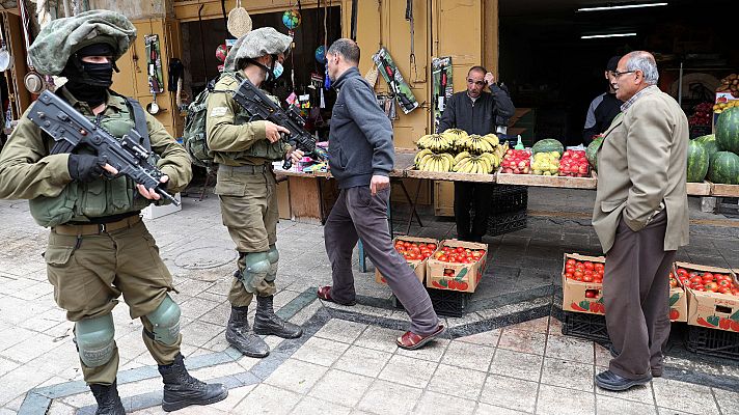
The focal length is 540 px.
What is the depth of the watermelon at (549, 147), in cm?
514.1
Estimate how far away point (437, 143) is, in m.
5.27
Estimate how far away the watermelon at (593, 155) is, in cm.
460.5
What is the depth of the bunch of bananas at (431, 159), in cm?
511.7
